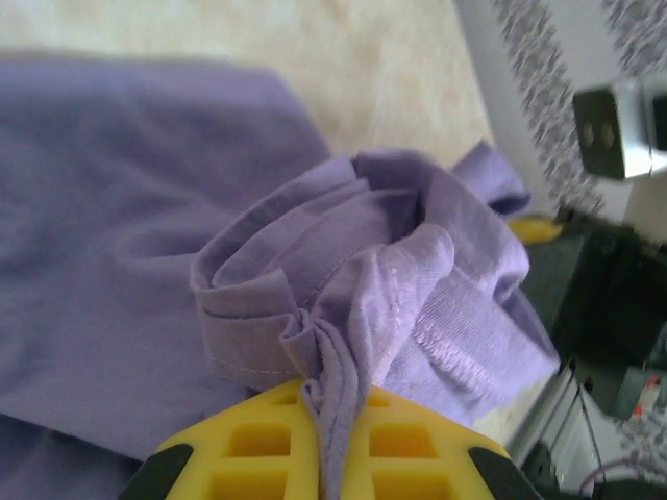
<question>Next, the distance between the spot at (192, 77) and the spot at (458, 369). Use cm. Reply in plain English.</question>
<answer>The spot at (192, 77) and the spot at (458, 369) sit about 22.8 centimetres from each other.</answer>
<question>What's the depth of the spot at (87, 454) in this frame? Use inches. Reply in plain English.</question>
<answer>The depth of the spot at (87, 454) is 6.4 inches.</answer>
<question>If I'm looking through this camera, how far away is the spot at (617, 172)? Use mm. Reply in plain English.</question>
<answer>The distance from the camera to the spot at (617, 172) is 170 millimetres.</answer>
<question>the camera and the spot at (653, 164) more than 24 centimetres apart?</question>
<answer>Nope.</answer>
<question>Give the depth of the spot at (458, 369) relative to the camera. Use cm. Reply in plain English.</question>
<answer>Measured from the camera, the spot at (458, 369) is 10.6 centimetres away.</answer>
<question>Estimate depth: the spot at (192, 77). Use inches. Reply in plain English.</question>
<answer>The spot at (192, 77) lies at roughly 9.7 inches from the camera.</answer>
